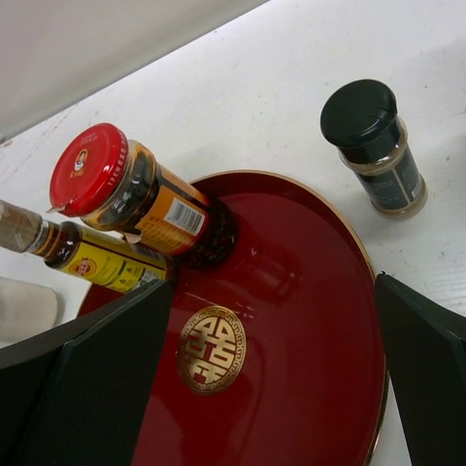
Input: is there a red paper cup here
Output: no
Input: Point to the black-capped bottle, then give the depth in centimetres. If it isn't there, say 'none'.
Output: (376, 147), 20.1 cm
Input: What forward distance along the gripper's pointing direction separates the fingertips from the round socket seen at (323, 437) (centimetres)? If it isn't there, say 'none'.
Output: none
